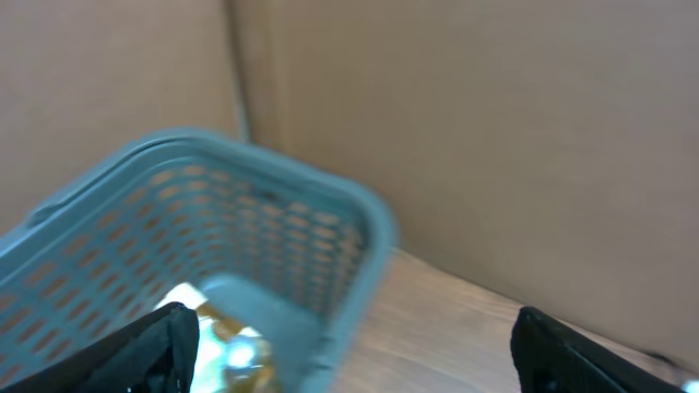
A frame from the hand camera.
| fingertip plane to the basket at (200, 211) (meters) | 0.335 |
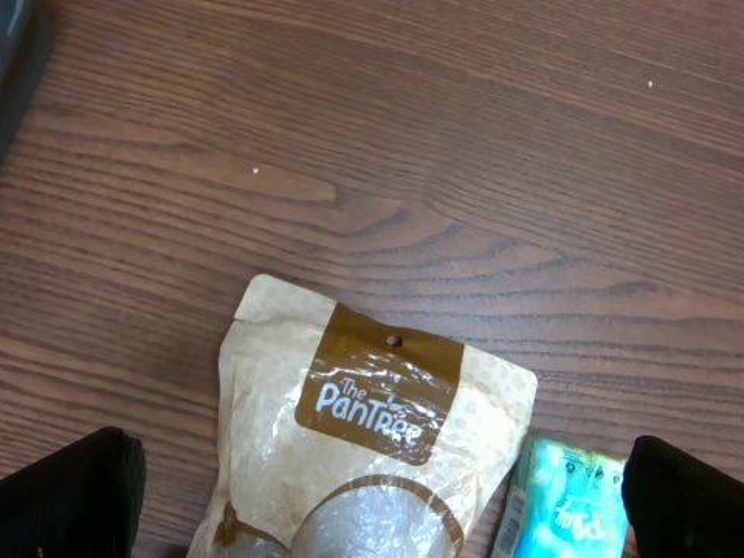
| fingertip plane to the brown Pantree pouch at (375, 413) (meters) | 0.109 |
